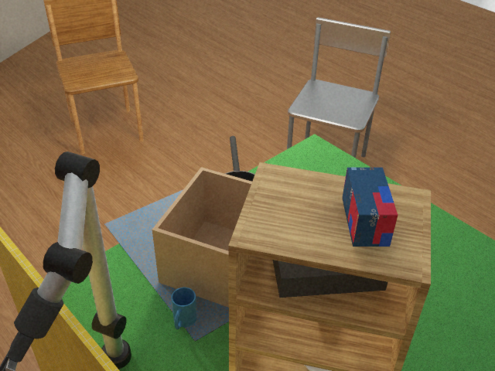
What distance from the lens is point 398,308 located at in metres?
1.088

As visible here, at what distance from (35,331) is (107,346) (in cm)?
46.9

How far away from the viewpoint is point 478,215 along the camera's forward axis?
3268mm

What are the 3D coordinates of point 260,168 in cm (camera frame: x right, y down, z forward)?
(2.6, -3.4, 116.8)

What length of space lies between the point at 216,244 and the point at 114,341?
1.639 feet

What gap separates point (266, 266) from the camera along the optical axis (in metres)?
1.164

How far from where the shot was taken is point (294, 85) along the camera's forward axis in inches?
170.57

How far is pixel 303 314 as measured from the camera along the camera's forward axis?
107.5 centimetres

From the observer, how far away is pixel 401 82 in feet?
14.423

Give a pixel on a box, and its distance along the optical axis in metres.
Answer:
(369, 206), 0.972 metres

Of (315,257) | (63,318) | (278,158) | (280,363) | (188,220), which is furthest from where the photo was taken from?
(278,158)

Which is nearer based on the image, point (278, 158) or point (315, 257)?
point (315, 257)

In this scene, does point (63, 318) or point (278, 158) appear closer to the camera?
point (63, 318)

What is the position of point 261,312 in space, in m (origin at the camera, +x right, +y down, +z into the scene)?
(0.031, 0.278, 1.256)

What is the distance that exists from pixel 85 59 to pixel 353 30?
166.6 cm

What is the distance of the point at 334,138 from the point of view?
3814 mm

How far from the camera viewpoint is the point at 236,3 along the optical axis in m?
5.476

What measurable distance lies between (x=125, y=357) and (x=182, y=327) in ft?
0.599
